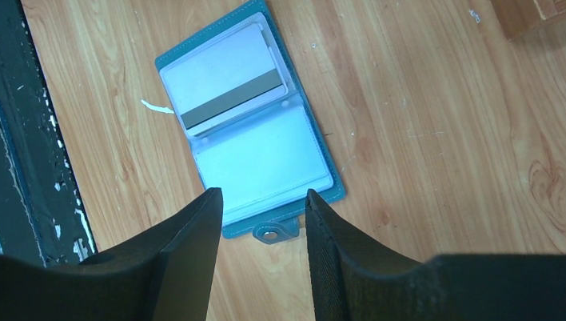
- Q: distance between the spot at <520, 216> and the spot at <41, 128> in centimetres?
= 40.5
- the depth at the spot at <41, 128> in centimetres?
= 32.5
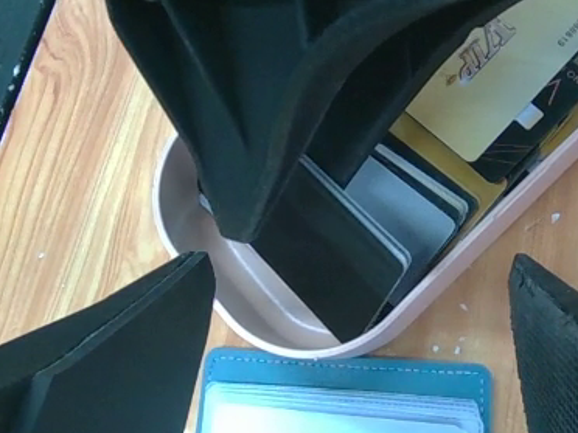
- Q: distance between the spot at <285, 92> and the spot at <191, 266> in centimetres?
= 4.2
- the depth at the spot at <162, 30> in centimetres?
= 17.0
